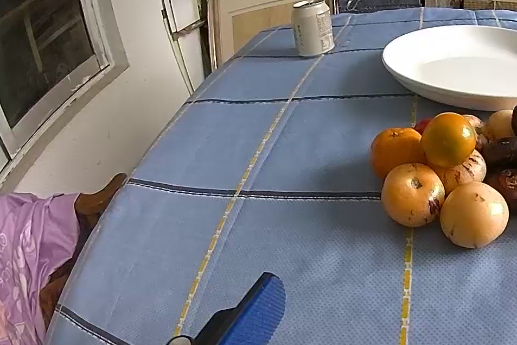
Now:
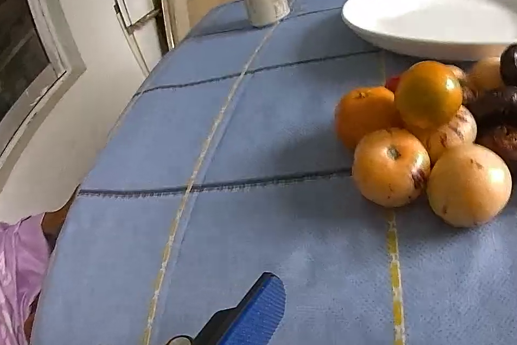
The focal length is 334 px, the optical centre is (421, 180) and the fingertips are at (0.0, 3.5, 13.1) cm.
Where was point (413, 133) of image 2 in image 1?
[433, 169]
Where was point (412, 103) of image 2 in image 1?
[434, 145]
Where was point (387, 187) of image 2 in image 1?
[408, 210]
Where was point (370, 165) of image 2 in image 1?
[396, 191]
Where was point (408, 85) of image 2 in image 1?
[432, 131]
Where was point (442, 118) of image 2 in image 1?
[458, 159]
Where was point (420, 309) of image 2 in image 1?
[424, 308]
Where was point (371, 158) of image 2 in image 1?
[397, 185]
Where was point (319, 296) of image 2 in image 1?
[342, 291]
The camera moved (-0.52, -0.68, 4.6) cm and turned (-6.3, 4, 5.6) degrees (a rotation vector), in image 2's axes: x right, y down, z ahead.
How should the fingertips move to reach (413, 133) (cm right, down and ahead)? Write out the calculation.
Match in image 1: (433, 169)
Lens distortion: small
Without the rotation = (433, 169) rotated by (6.3, -4, -5.6) degrees = (407, 132)
Parallax in x = 407 − 413 = -6 px, too small to triangulate
Depth by eye ≈ 19.8 cm
Right of the camera = (x − centre x) × depth / focal length = (413 − 421) × 19.8 / 334 = -0.5 cm
Down from the camera = (y − centre y) × depth / focal length = (133 − 180) × 19.8 / 334 = -2.8 cm
Offset = (right, down, depth) − fingertips = (-0.5, -2.8, 19.8) − (0.0, 3.5, 13.1) = (-0.5, -6.3, 6.7) cm
Between the fingers? no
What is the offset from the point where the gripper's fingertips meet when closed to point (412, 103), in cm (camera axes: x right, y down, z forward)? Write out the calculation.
Match in image 1: (434, 145)
Lens distortion: small
Without the rotation = (434, 145) rotated by (6.3, -4, -5.6) degrees = (405, 107)
Parallax in x = 405 − 412 = -7 px, too small to triangulate
Depth by eye ≈ 17.9 cm
Right of the camera = (x − centre x) × depth / focal length = (412 − 421) × 17.9 / 334 = -0.5 cm
Down from the camera = (y − centre y) × depth / focal length = (103 − 180) × 17.9 / 334 = -4.1 cm
Offset = (right, down, depth) − fingertips = (-0.5, -4.1, 17.9) − (0.0, 3.5, 13.1) = (-0.5, -7.6, 4.8) cm
Between the fingers? no
